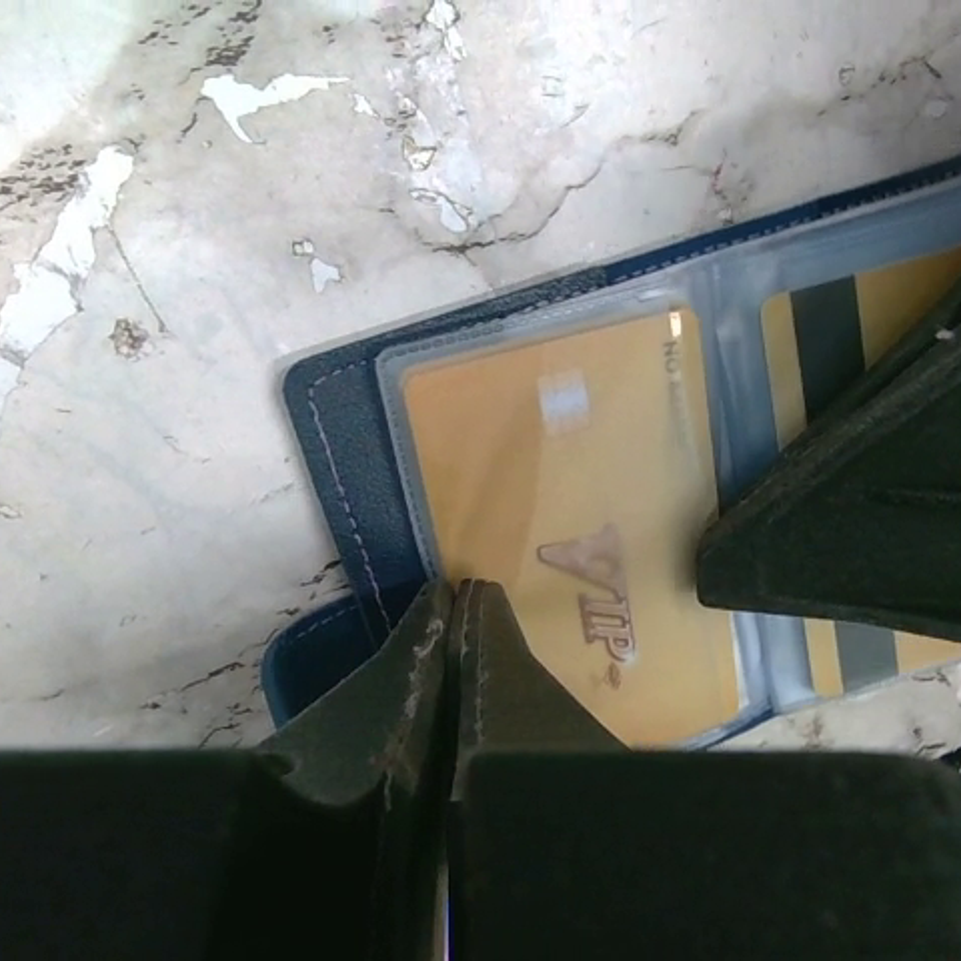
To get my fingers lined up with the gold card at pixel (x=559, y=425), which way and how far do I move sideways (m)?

right by 0.017 metres

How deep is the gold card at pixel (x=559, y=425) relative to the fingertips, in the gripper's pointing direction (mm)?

~23 millimetres

